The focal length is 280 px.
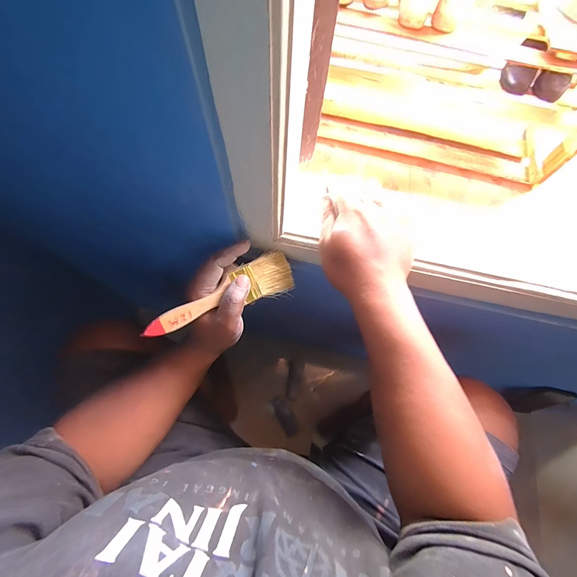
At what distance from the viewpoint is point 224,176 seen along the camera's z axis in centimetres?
23.6

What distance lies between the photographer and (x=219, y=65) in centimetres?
23.4

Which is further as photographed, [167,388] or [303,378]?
[303,378]

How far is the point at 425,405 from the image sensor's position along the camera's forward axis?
241 mm

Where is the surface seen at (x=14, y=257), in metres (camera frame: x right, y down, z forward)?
(-0.383, -0.044, 0.398)

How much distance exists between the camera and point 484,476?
0.222 meters

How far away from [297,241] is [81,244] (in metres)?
0.394

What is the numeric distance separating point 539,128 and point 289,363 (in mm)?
1233

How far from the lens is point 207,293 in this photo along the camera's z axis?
314 mm

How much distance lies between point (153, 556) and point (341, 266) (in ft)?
0.896

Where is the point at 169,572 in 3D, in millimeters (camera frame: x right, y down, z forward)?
(-82, 198, 198)

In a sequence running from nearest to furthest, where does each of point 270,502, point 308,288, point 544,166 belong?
point 270,502 → point 308,288 → point 544,166

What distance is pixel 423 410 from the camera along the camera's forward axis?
0.241m

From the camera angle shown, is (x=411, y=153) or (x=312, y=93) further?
(x=411, y=153)

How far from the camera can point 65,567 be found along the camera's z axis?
17.9 centimetres

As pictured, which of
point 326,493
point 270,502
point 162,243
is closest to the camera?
point 270,502

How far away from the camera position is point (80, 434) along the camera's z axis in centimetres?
30.3

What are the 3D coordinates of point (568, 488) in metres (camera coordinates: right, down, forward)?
(0.730, 0.522, 0.742)

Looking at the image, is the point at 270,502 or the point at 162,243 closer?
the point at 270,502

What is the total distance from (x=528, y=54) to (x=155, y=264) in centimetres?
134.3

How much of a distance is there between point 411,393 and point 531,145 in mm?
1330

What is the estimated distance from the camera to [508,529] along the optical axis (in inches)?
8.11

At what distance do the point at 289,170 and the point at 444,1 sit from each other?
0.886 metres
